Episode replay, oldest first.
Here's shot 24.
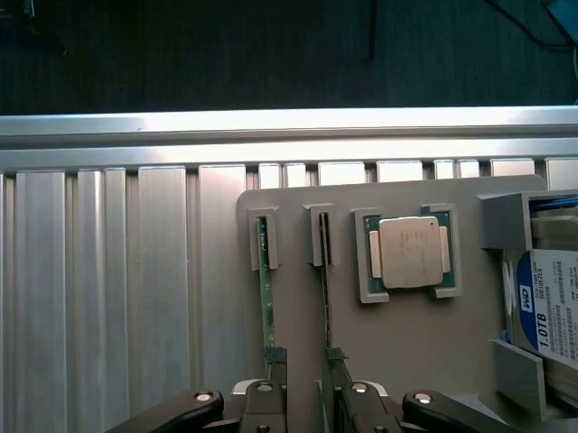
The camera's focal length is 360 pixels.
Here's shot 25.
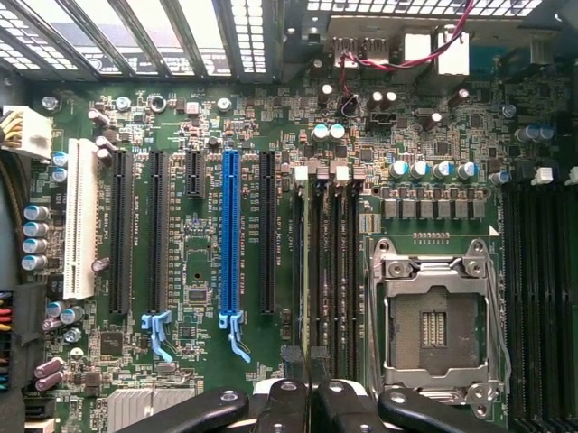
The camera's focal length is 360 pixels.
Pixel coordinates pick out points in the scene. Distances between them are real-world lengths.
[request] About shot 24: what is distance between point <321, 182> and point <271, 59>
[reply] about 98.9cm
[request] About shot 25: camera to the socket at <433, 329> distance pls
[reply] about 20.6cm
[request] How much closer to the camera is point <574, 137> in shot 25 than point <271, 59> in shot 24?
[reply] 88.4cm
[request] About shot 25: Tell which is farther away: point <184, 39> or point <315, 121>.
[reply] point <315, 121>
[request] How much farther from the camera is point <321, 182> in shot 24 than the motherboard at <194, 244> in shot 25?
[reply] 3.3cm
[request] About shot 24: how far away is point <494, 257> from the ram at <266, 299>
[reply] about 15.2cm
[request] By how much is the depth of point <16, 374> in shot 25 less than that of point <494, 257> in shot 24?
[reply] 5.7cm
